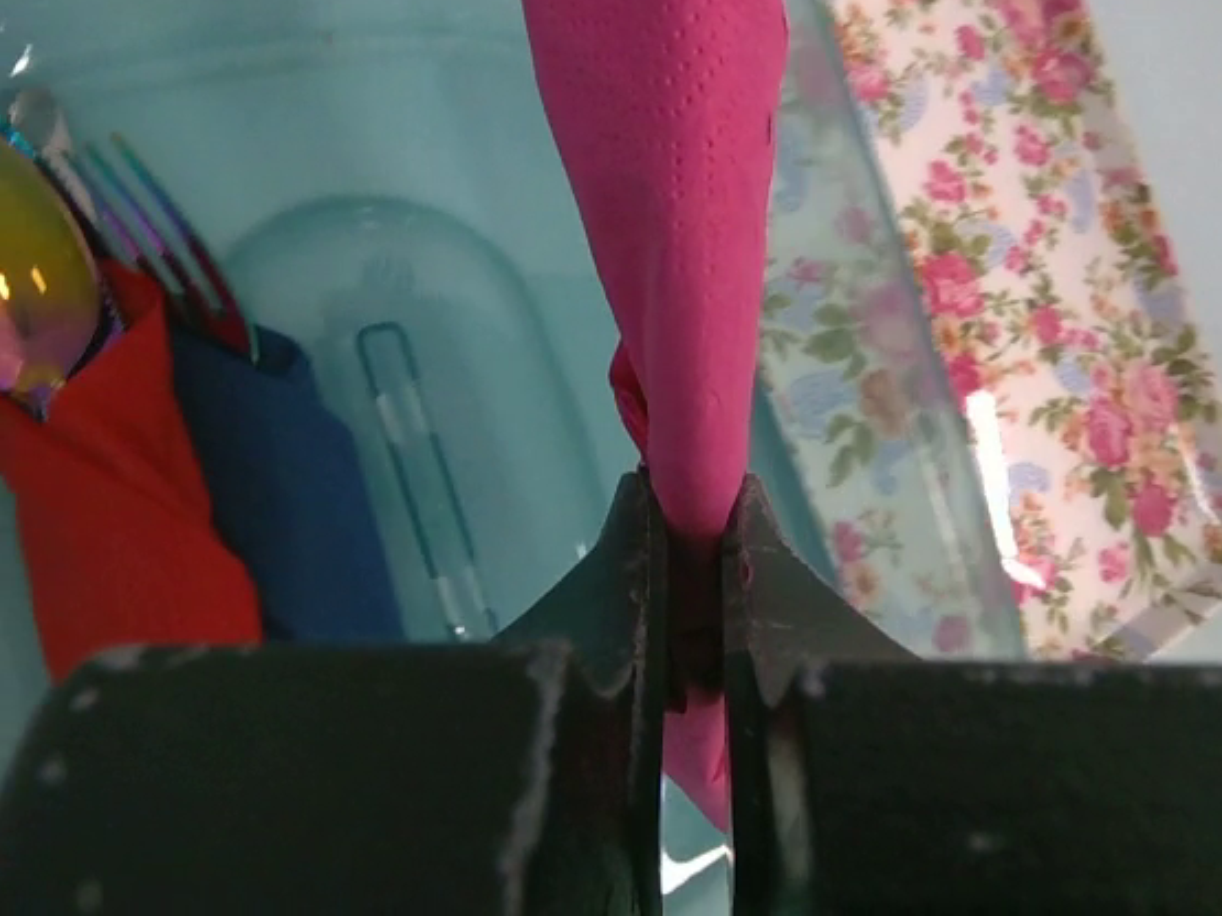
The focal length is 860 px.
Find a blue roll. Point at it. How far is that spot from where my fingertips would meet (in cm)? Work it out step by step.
Where the fingertips would meet: pixel (699, 497), depth ≈ 14.9 cm
Blue roll: pixel (274, 498), depth ≈ 20.8 cm
Forward = object depth - fingertip depth = 20.8 - 14.9 = 5.9 cm
Right of the fingertips ≈ -10.4 cm
Down from the fingertips ≈ 0.8 cm
Straight-line distance = √(forward² + right² + down²) = √(5.9² + (-10.4)² + 0.8²) = 12.0 cm
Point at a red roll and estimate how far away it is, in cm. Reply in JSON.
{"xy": [106, 498], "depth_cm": 18.5}
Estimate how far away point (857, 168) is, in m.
0.32
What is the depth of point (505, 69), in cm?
26.4
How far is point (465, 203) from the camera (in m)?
0.26
